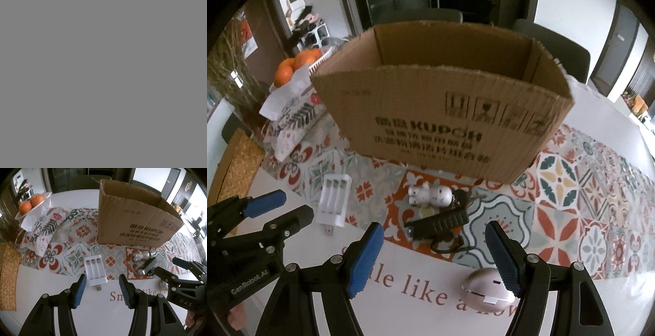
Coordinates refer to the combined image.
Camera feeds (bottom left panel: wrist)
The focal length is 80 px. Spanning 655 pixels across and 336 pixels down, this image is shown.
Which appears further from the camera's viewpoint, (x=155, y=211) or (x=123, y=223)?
(x=123, y=223)

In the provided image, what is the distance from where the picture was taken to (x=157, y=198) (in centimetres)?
17.9

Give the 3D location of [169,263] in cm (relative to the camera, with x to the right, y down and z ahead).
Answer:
(26.3, 2.8, 23.0)

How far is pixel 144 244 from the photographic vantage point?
227 millimetres

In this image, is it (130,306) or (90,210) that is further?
(90,210)

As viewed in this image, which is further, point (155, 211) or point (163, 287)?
point (163, 287)

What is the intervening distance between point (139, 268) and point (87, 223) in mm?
228

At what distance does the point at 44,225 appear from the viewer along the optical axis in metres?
0.185

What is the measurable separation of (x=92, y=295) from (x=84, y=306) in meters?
0.035

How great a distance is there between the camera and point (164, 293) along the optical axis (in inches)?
7.26

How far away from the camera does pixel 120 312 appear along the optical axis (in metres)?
0.162

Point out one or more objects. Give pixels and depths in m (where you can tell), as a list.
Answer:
- woven mat (7, 275)
- folded patterned cloth (45, 228): 0.188 m
- white battery charger (95, 270): 0.198 m

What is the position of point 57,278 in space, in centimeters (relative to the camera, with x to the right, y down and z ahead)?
(-12.1, 6.1, 18.6)

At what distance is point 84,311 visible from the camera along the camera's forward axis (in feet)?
0.519

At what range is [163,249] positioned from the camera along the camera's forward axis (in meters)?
0.252

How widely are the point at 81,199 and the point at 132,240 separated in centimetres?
36.4

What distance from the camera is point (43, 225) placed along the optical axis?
0.604 ft

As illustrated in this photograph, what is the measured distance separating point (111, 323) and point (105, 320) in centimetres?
2.0
